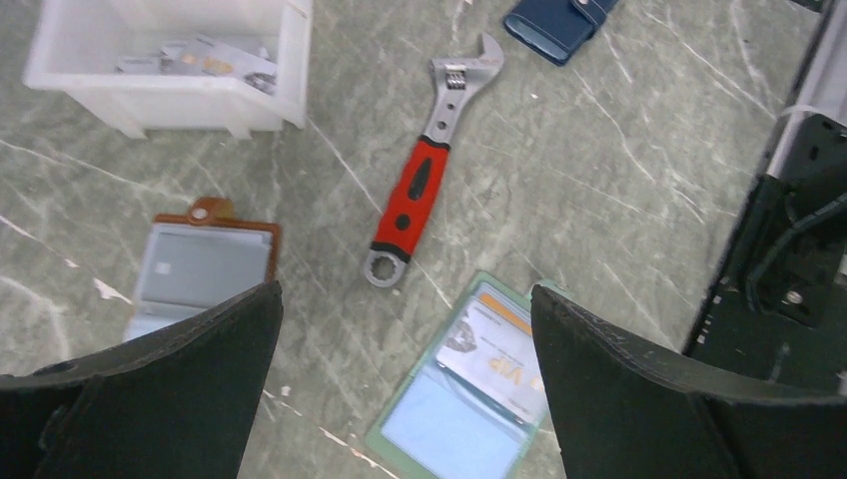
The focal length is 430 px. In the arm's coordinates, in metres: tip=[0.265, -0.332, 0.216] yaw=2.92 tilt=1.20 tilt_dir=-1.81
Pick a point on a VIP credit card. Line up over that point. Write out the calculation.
VIP credit card: pixel (486, 351)
Going straight down, the gripper lands at: (401, 342)
Gap right in the picture ≈ 0.065 m
Gap up in the picture ≈ -0.006 m
Picture right, in the arm's axes = (cos(yaw), sin(yaw)) = (cos(2.92), sin(2.92)) = (-0.976, 0.220)
Picture up, in the arm's axes = (-sin(yaw), cos(yaw)) = (-0.220, -0.976)
Move = gap right × picture right + gap up × picture up = 0.065 × (-0.976, 0.220) + (-0.006) × (-0.220, -0.976) = (-0.062, 0.020) m
Target = tip + move = (0.265, -0.332) + (-0.062, 0.020) = (0.203, -0.312) m
Length of the move = √((-0.062)² + 0.020²) = 0.065 m
Lined up already (within 0.02 m)? 0.065 ≥ 0.02, so no
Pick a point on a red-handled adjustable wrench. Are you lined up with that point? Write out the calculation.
Red-handled adjustable wrench: pixel (462, 75)
Going straight down, the gripper lands at: (401, 342)
Gap right in the picture ≈ 0.049 m
Gap up in the picture ≈ 0.236 m
Picture right, in the arm's axes = (cos(yaw), sin(yaw)) = (cos(2.92), sin(2.92)) = (-0.976, 0.220)
Picture up, in the arm's axes = (-sin(yaw), cos(yaw)) = (-0.220, -0.976)
Move = gap right × picture right + gap up × picture up = 0.049 × (-0.976, 0.220) + 0.236 × (-0.220, -0.976) = (-0.100, -0.220) m
Target = tip + move = (0.265, -0.332) + (-0.100, -0.220) = (0.165, -0.552) m
Length of the move = √((-0.100)² + (-0.220)²) = 0.242 m
Lined up (within 0.02 m)? 0.242 ≥ 0.02, so no
